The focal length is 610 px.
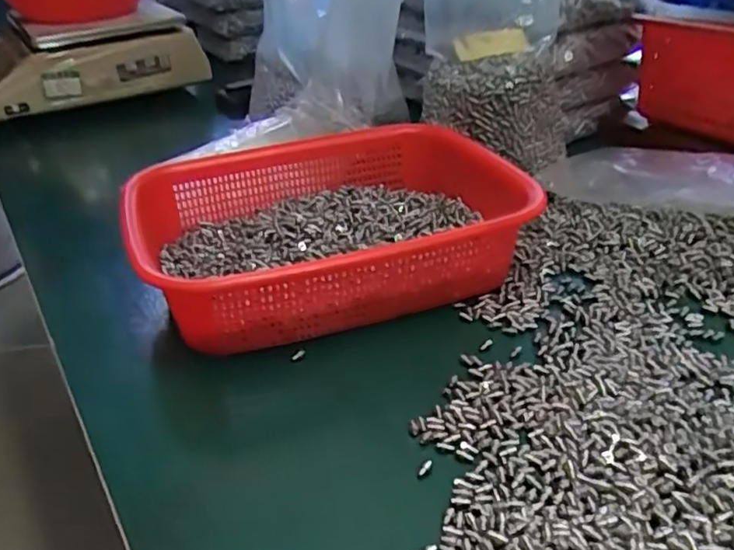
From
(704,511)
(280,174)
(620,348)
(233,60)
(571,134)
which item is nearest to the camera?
(704,511)

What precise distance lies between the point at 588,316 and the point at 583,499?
162 millimetres

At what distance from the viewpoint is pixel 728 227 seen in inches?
19.26

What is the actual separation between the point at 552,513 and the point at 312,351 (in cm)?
18.4

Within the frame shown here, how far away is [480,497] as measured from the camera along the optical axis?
30.3 centimetres

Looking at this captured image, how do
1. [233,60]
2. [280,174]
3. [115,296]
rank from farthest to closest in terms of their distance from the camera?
[233,60], [280,174], [115,296]

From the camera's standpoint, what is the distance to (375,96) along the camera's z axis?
0.644m

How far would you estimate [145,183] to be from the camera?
0.495m

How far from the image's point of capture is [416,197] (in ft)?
1.781

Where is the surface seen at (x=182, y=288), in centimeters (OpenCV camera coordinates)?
(-10.8, 0.8, 35.0)

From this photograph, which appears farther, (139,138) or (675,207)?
(139,138)

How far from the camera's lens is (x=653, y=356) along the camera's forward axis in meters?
0.394

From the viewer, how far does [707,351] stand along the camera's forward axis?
0.401 metres

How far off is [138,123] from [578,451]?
2.656 feet

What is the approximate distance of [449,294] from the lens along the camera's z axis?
0.440 meters

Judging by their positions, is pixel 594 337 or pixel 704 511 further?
pixel 594 337

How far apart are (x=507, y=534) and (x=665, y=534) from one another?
2.84 inches

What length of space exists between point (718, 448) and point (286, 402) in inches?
9.87

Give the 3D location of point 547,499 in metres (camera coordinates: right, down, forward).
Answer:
(0.089, 0.112, 0.302)

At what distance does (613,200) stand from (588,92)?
199 mm

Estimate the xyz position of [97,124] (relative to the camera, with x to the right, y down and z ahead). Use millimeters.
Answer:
(-405, -224, 915)

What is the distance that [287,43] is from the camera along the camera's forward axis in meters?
0.806

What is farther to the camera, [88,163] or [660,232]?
[88,163]
